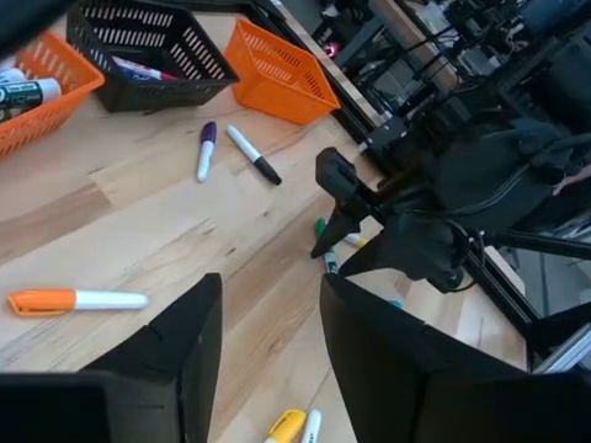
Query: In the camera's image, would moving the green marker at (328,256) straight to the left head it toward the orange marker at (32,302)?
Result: yes
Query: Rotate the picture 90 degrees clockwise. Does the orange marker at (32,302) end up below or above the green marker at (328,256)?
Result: above
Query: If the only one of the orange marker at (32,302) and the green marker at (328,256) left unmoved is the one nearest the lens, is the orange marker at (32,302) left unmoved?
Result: yes
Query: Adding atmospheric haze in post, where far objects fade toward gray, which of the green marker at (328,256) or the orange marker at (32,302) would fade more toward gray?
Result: the green marker
